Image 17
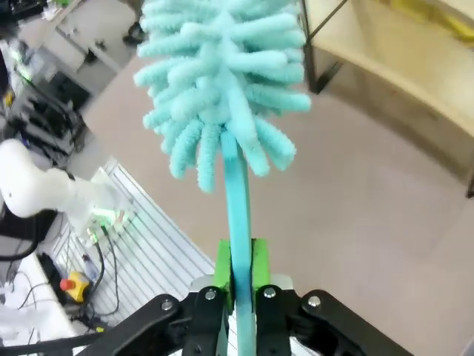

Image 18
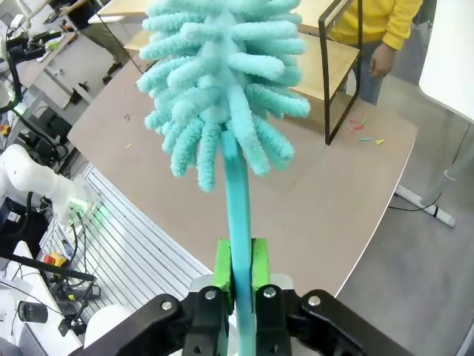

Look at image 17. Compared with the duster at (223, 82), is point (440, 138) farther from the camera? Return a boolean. True
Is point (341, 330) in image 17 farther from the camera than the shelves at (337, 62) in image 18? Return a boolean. False
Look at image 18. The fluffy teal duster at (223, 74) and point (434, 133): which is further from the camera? point (434, 133)
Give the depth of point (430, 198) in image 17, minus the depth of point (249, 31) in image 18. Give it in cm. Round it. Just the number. 33
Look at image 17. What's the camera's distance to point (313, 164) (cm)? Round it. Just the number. 51
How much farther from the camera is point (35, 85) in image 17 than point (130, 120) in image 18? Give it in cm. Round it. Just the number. 58
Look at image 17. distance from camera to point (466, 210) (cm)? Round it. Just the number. 38
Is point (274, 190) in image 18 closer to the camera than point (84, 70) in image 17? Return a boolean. True
